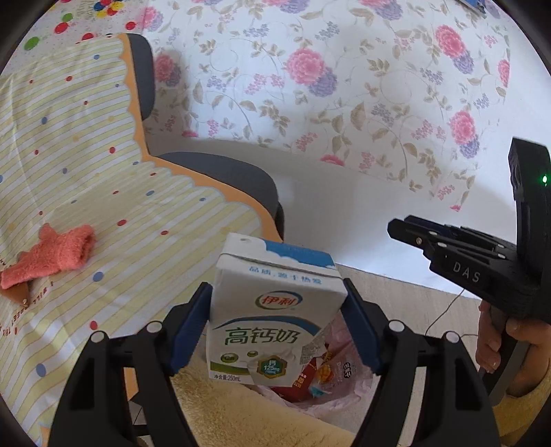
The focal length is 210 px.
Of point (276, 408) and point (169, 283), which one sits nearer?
point (169, 283)

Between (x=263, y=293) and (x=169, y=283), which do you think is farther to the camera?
(x=169, y=283)

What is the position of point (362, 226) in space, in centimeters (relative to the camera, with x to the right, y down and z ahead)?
(31.1, -1.9, 71.2)

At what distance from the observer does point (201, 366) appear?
9.54 inches

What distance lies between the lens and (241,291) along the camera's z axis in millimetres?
90

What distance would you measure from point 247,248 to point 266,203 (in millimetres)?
216

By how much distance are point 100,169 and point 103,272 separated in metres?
0.30

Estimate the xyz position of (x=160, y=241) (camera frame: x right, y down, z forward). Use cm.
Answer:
(-13.4, 1.1, 22.5)

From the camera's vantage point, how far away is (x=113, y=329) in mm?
136

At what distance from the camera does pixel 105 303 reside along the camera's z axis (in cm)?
14.9

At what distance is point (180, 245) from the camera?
0.23 metres

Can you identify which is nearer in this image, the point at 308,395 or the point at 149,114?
the point at 308,395

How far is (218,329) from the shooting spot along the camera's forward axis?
10.1 cm

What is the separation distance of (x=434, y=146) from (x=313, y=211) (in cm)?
47.0

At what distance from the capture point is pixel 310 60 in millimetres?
425

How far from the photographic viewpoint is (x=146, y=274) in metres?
0.19

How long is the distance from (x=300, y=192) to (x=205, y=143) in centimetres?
37.4
